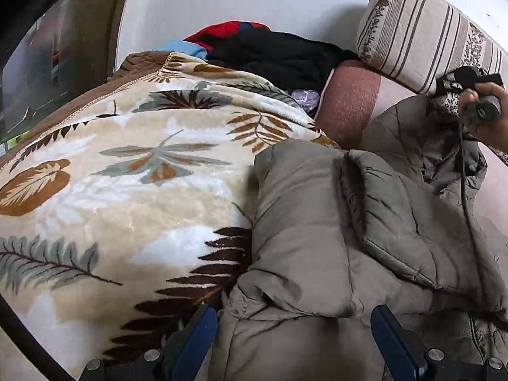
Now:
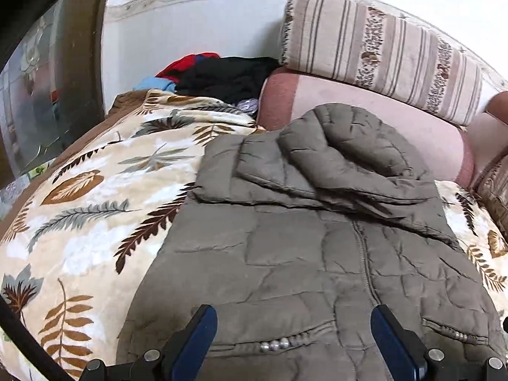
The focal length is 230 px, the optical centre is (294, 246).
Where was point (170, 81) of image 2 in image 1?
[202, 48]
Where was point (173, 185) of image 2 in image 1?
[191, 228]
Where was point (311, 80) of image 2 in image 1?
[394, 86]
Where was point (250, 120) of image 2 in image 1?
[309, 120]
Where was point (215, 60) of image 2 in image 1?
[265, 33]
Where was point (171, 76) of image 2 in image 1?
[204, 43]
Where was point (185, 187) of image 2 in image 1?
[218, 239]
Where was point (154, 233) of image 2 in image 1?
hidden
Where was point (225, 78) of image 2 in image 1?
[278, 56]
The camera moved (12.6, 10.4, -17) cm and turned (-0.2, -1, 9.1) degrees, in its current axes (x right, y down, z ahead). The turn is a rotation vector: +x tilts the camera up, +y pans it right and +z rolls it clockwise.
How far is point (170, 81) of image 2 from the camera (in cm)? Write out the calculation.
Match in image 1: (202, 48)
Lens distortion: too large to triangulate
Depth by eye ≈ 60.5 cm
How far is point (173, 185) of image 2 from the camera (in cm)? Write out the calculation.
Match in image 1: (191, 228)
Lens distortion: too large to triangulate
Depth by eye ≈ 34.9 cm
